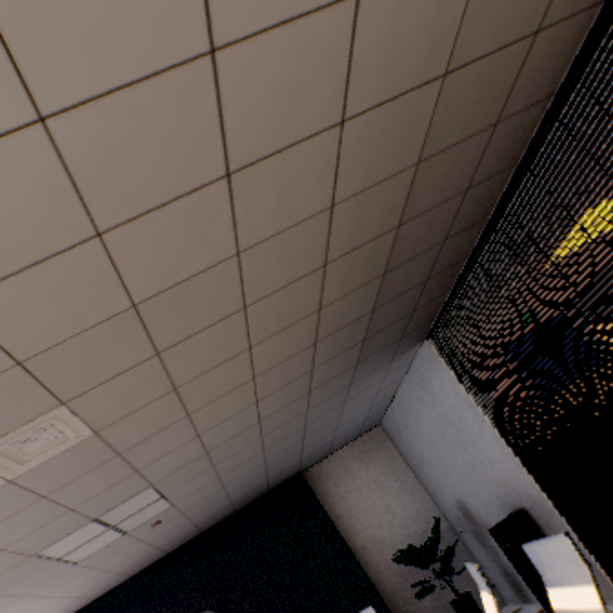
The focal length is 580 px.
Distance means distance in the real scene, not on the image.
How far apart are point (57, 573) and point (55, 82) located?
4.83 m

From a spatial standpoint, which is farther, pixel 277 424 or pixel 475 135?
pixel 277 424

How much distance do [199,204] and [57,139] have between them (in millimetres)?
618

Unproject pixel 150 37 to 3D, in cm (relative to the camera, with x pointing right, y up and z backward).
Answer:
(-39, 67, -164)

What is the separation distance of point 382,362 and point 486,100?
3143 millimetres

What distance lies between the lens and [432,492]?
774 centimetres

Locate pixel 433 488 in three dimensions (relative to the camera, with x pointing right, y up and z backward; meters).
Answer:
(1.76, -2.51, -7.60)

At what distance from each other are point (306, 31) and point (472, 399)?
4318mm

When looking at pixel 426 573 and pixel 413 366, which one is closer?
pixel 413 366

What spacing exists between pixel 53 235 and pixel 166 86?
60 centimetres

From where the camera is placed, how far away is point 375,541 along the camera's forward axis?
7554mm

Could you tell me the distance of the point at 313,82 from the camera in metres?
2.11

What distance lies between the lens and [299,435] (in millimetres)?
6067

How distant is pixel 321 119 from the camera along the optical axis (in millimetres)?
2276

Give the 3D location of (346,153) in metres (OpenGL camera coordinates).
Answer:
(0.18, 0.61, -2.54)

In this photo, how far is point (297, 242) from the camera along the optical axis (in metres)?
2.88

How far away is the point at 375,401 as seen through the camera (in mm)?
6870

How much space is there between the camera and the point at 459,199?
11.7 ft

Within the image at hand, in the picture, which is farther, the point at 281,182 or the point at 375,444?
the point at 375,444

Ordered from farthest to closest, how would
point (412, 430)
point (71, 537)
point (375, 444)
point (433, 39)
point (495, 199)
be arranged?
point (375, 444) > point (412, 430) > point (71, 537) > point (495, 199) > point (433, 39)

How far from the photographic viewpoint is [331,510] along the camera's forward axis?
7.74m

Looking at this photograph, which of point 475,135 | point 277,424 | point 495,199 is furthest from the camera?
point 277,424

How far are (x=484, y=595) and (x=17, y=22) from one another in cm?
387
